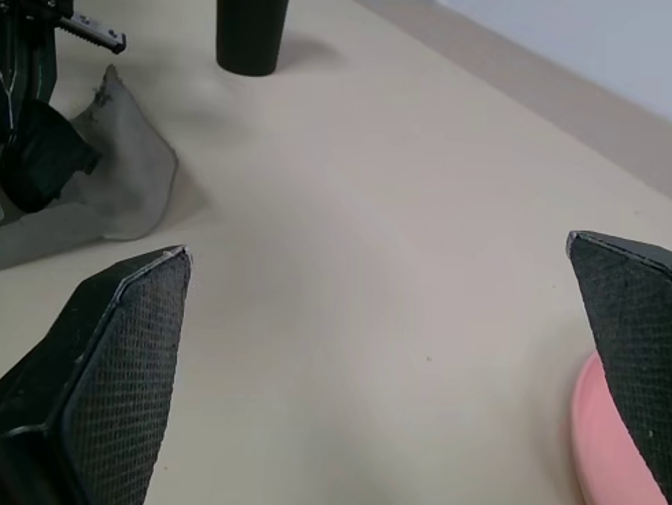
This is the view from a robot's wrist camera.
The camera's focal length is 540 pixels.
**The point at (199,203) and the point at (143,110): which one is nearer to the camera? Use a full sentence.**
Of the point at (199,203) and the point at (143,110), the one in front from the camera's view is the point at (199,203).

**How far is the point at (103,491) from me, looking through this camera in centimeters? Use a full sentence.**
In camera coordinates, the point at (103,491) has a depth of 6.5 cm.

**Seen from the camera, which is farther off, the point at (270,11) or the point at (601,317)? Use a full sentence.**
Seen from the camera, of the point at (270,11) and the point at (601,317) the further one is the point at (270,11).

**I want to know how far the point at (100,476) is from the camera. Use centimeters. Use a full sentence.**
The distance between the lens and the point at (100,476) is 6.4 cm.

